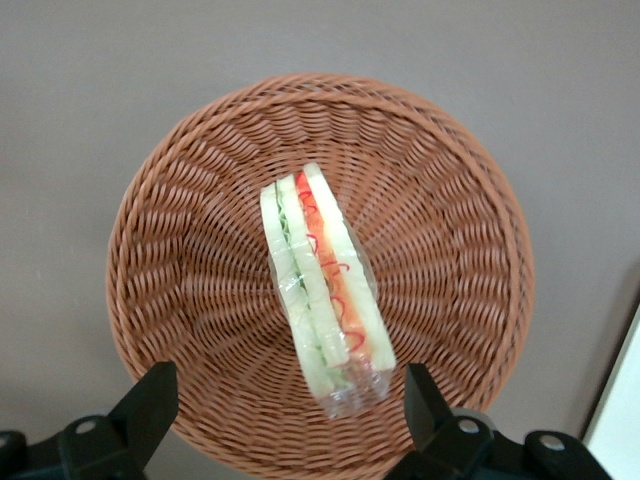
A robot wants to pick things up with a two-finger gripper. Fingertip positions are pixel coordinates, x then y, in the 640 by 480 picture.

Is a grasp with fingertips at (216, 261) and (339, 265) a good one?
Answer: No

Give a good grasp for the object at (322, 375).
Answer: [[277, 333], [388, 281]]

